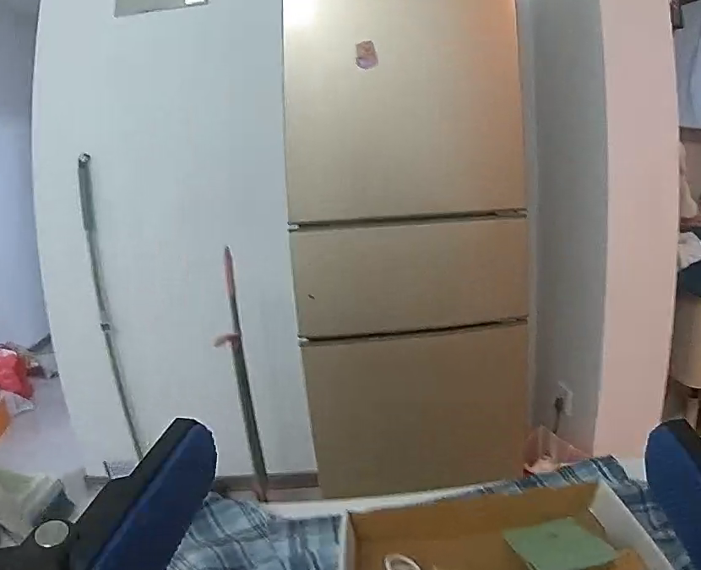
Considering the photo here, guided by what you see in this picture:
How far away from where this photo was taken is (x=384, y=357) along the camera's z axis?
1136 millimetres

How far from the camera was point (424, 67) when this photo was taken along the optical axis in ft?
3.345

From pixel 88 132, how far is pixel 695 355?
202.2 cm

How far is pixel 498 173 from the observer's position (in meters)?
1.072

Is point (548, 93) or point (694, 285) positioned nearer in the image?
point (694, 285)

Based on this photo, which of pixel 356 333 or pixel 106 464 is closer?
pixel 356 333

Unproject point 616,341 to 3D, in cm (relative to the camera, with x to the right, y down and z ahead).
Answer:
(70.6, 15.6, 125.1)

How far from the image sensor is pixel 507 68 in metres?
1.028

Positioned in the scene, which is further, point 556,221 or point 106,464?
point 106,464

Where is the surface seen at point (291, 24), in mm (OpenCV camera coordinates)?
(-139, -539, 990)

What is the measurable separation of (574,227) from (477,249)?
1.494ft

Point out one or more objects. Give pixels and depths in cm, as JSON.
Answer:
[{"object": "green card", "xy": [556, 547], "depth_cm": 36.4}, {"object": "open cardboard box", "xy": [489, 542], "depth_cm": 40.9}, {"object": "gold fridge", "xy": [408, 183], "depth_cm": 106.7}]

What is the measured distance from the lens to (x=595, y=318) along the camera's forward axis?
1290mm

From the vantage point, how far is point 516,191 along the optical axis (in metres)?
1.082

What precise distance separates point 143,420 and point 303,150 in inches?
46.13

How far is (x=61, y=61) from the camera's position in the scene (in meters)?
1.428

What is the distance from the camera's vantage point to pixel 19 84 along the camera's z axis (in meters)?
2.817

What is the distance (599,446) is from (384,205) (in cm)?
93.2
